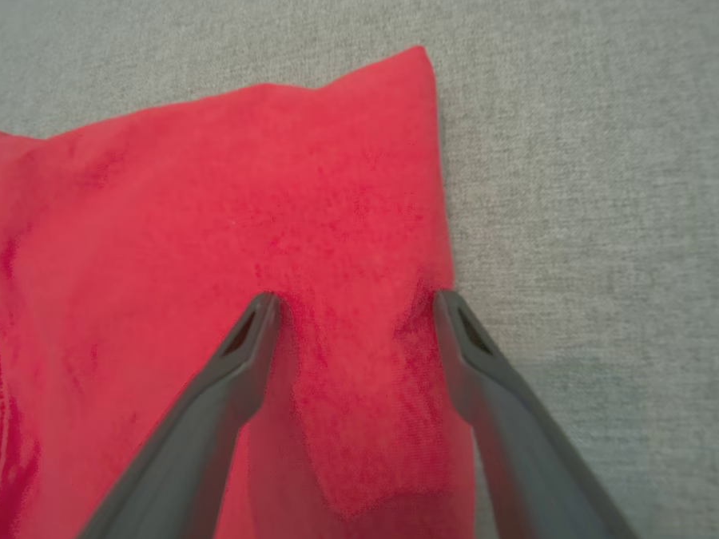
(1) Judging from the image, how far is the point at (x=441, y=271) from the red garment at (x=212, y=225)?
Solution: Approximately 8.4 cm.
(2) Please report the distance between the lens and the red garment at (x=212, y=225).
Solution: Somewhere near 14.3 cm.
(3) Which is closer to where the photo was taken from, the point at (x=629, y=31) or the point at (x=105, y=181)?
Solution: That would be the point at (x=629, y=31).
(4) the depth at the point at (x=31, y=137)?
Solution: Close to 18.4 cm.
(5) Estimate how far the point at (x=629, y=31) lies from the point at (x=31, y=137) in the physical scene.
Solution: Somewhere around 25.9 cm.
